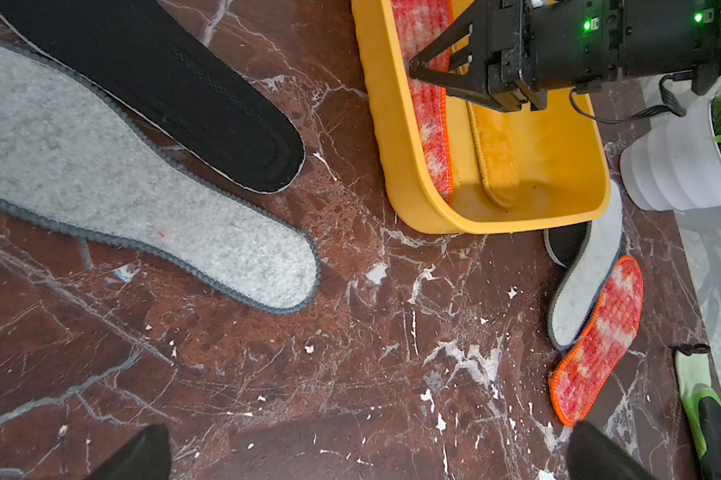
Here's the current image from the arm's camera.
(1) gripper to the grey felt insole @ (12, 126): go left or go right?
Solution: left
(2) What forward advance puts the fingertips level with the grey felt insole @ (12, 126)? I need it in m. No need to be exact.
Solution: 0.15 metres
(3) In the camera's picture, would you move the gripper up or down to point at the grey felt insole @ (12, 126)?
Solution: up
